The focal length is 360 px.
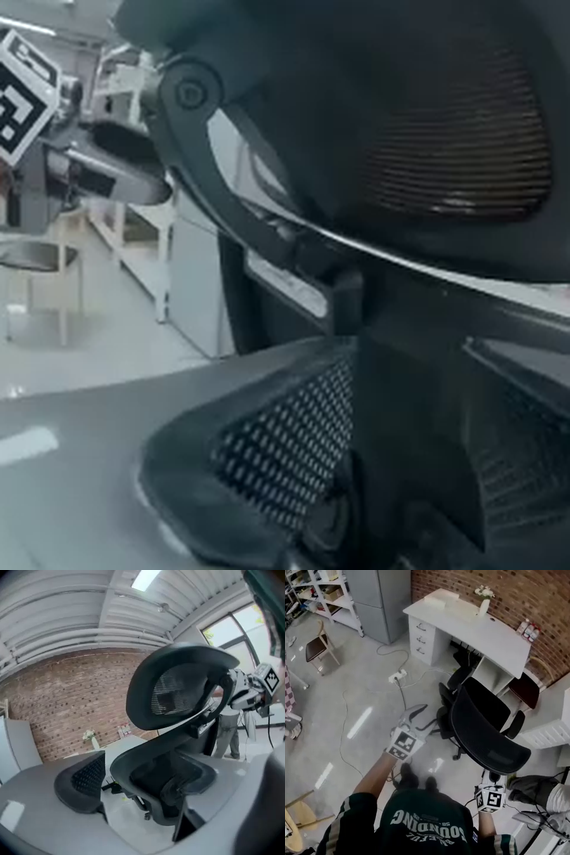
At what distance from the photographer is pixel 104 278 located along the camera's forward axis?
2.966 m

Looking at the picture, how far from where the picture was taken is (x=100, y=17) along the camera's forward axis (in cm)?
370.3

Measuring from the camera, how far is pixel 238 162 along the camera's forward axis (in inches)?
66.91

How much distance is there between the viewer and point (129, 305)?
2.619m

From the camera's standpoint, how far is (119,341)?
225.9 cm

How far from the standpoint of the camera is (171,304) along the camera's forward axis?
2386mm

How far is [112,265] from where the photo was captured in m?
3.166

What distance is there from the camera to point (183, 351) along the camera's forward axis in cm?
220.4
